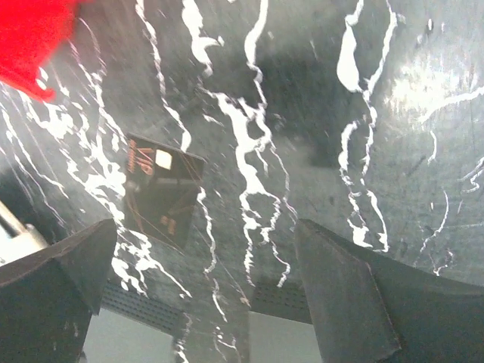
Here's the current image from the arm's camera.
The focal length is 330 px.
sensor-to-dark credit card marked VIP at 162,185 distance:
8.6 in
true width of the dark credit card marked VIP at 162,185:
2.0 in
